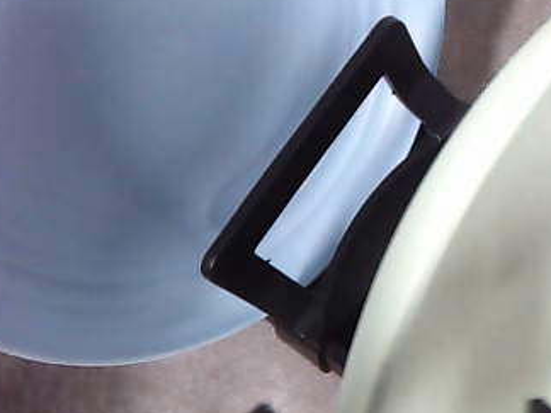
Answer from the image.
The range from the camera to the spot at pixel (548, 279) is 0.150 m.
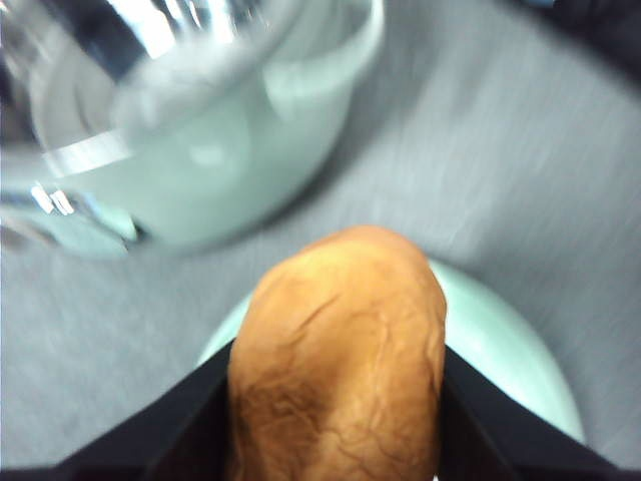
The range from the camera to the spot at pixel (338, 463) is 0.086 m.
